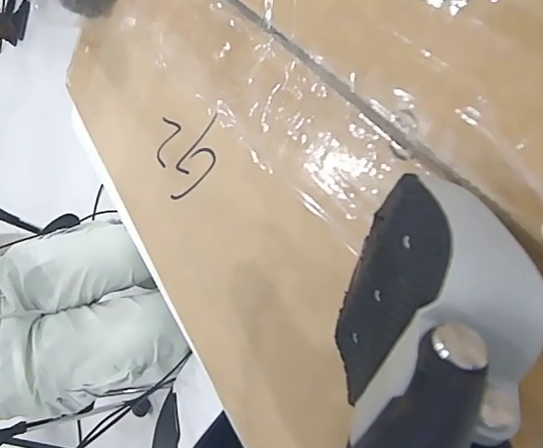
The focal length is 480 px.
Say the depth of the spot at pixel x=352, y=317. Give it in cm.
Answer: approx. 10.4 cm
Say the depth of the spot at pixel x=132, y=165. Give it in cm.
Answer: approx. 23.3 cm
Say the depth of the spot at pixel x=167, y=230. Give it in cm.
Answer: approx. 21.0 cm
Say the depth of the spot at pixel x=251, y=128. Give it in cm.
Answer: approx. 17.2 cm
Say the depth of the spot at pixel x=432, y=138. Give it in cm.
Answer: approx. 11.9 cm
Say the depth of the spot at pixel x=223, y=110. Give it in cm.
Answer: approx. 18.4 cm
